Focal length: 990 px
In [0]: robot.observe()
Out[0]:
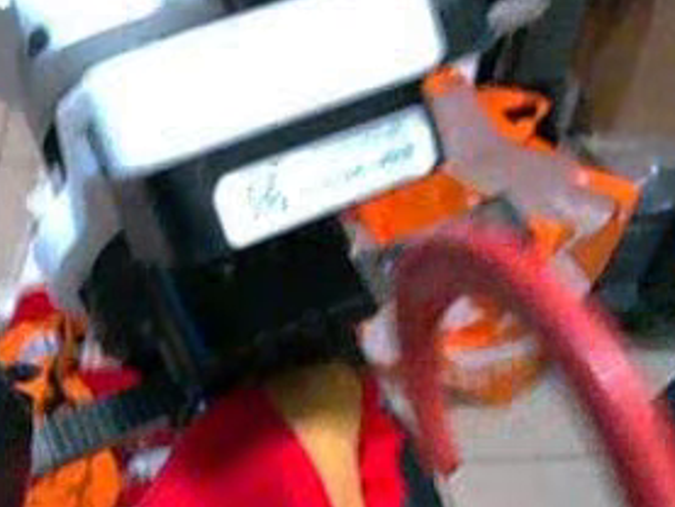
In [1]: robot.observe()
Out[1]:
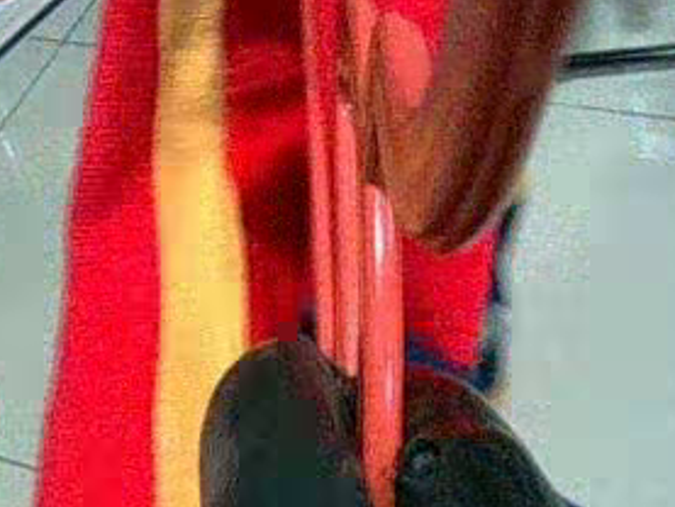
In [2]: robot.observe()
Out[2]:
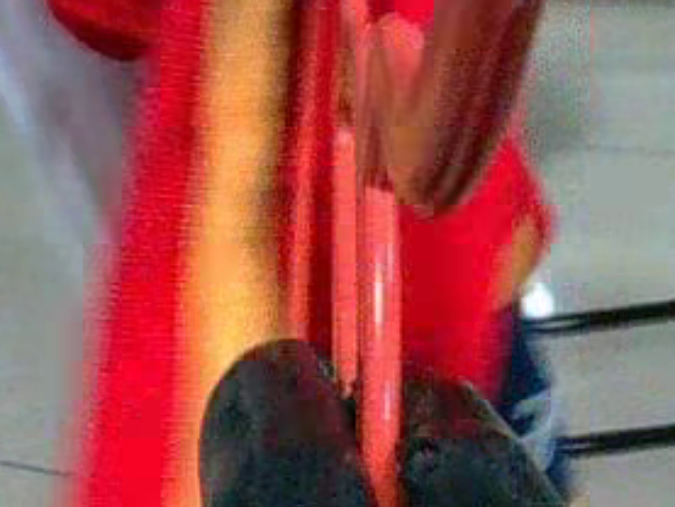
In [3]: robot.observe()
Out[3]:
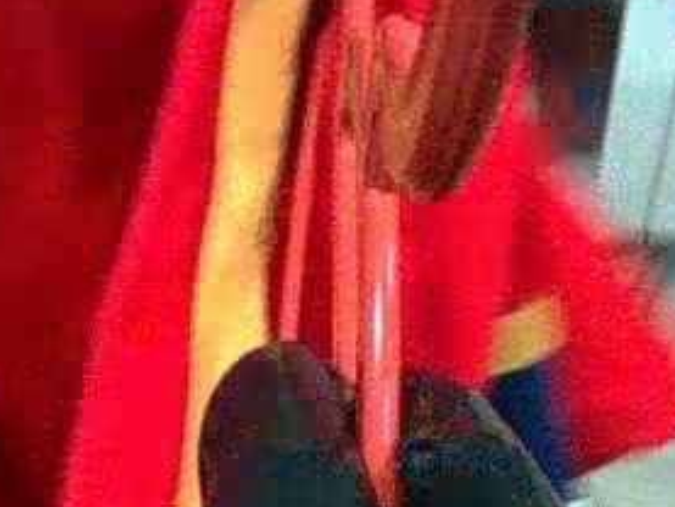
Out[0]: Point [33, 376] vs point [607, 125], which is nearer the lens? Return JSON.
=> {"answer": "point [33, 376]"}
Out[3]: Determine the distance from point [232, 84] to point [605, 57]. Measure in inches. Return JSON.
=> {"answer_in": 33.1}
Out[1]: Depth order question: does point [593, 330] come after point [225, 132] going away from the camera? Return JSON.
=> {"answer": true}
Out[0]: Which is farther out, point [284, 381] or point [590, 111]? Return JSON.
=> {"answer": "point [590, 111]"}
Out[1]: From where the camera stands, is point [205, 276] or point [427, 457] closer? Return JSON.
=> {"answer": "point [427, 457]"}
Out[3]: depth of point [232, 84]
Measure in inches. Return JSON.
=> {"answer_in": 6.2}
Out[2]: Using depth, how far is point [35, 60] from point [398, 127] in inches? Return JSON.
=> {"answer_in": 17.5}
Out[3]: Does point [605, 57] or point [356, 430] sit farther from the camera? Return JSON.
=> {"answer": "point [605, 57]"}
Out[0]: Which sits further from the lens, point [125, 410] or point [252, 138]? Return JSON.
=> {"answer": "point [125, 410]"}
